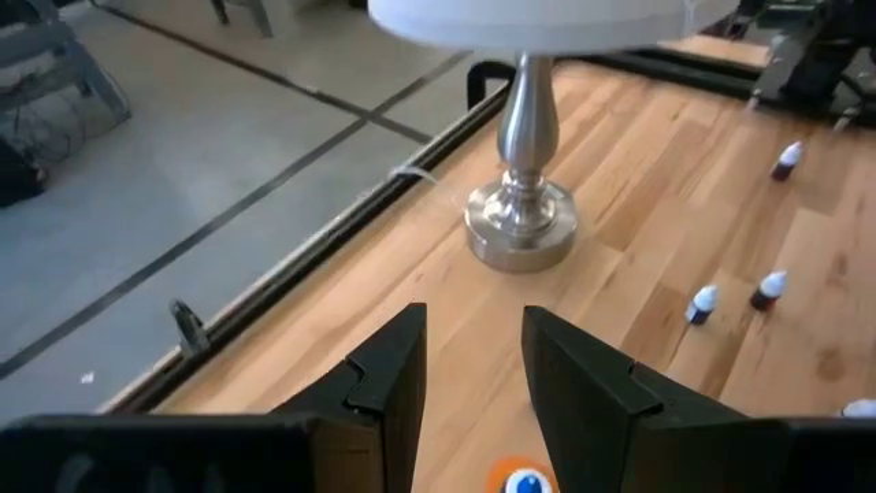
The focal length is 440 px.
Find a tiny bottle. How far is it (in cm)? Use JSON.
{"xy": [771, 289], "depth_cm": 41.4}
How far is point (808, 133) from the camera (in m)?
0.616
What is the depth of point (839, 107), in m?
0.620
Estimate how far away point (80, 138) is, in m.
2.756
